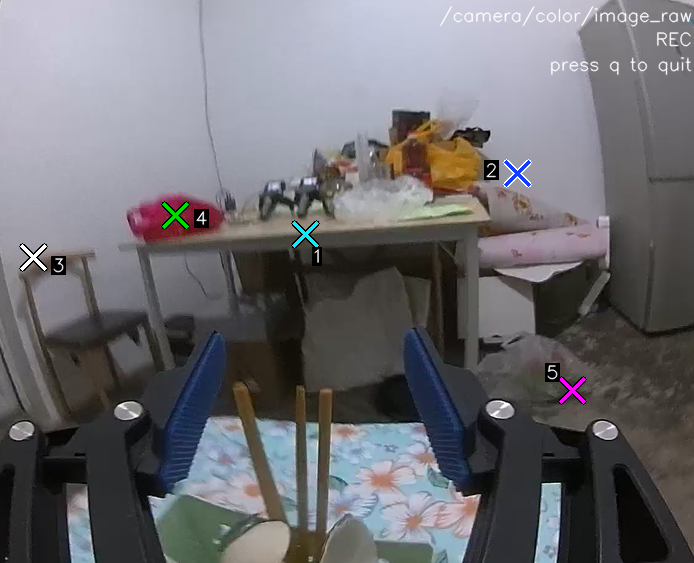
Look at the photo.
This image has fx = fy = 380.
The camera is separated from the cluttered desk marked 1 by 1.0 meters.
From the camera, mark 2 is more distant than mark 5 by 0.7 meters.
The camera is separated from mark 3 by 1.2 meters.
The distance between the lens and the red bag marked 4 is 1.1 meters.
